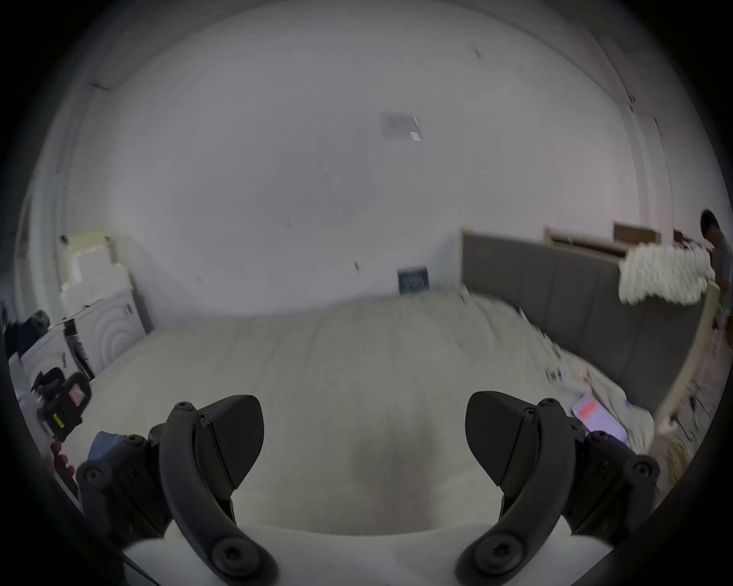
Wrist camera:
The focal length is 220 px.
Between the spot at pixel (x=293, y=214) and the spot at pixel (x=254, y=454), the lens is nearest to the spot at pixel (x=254, y=454).
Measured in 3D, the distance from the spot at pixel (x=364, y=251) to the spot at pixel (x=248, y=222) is 67cm.
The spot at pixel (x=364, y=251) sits 117cm from the camera.
